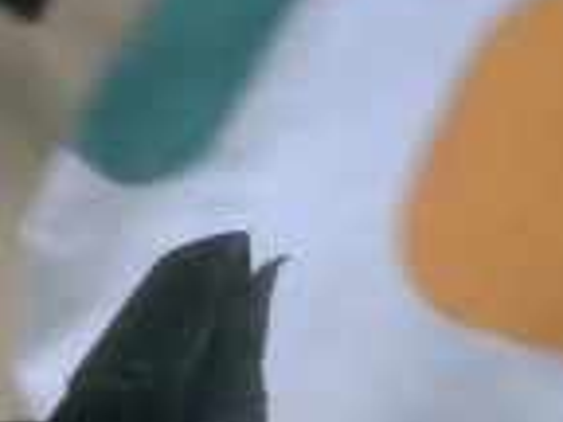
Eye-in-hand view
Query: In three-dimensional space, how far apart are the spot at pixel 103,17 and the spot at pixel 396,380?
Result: Approx. 17.7 centimetres.
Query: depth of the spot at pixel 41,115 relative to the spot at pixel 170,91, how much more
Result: Approx. 4.2 centimetres.
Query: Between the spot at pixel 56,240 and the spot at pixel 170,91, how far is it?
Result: Approx. 4.9 centimetres.
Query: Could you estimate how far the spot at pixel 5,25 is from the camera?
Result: Approx. 30.5 centimetres.
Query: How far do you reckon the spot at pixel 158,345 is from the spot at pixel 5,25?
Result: Approx. 25.5 centimetres.
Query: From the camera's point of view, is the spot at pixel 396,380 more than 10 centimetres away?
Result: Yes.
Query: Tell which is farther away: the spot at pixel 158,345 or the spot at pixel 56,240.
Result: The spot at pixel 56,240.
